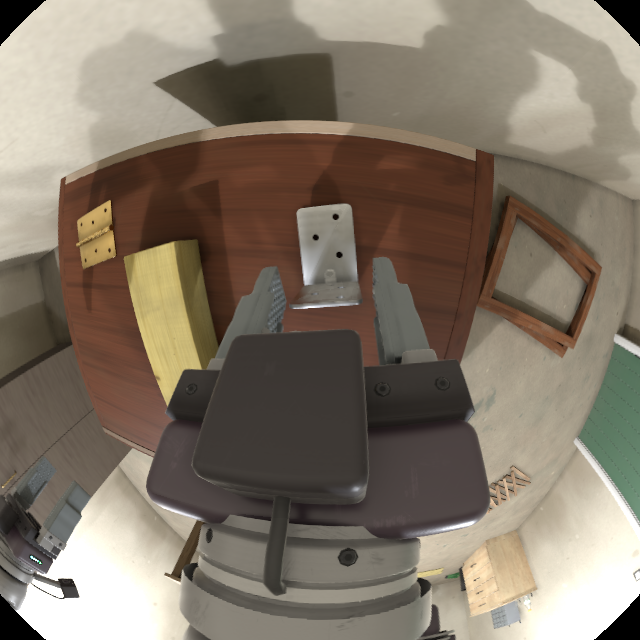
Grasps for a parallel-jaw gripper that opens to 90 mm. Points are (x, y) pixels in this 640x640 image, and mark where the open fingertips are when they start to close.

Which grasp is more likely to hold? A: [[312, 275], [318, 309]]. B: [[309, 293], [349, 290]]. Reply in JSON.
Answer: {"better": "A", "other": "too_narrow"}

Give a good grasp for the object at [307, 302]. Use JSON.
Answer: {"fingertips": [[327, 271], [331, 310]]}

